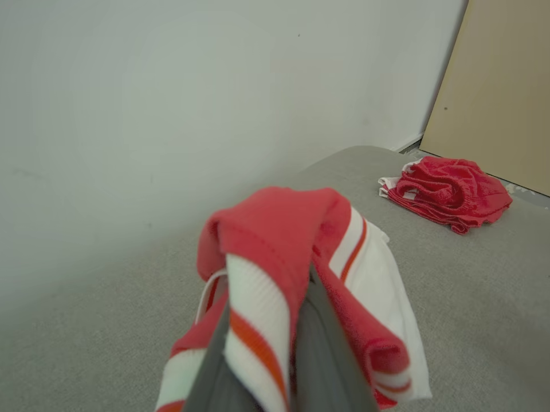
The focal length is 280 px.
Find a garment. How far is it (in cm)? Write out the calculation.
Position in the image: (446, 190)
Opposite edges: (403, 168), (501, 214)
Span in pixels = sqrt((501 - 403)^2 + (214 - 168)^2) = 108 px
True span: about 15.3 cm
Distance from the camera = focal length * true span / span in pixels = 280 * 15.3 / 108 = 39.7 cm
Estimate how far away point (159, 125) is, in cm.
47.5
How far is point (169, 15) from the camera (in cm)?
41.1
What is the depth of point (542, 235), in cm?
38.9
